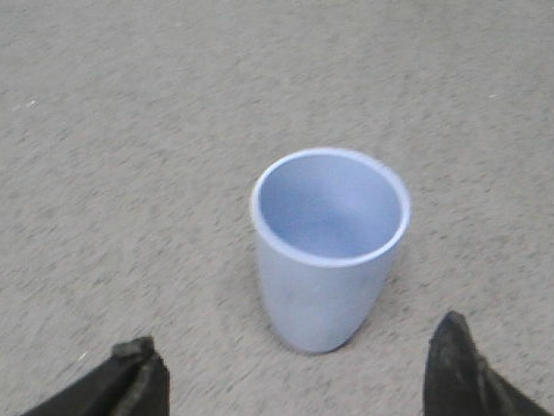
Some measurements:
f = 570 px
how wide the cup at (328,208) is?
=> 7.3cm
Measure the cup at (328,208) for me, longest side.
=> 11.2cm
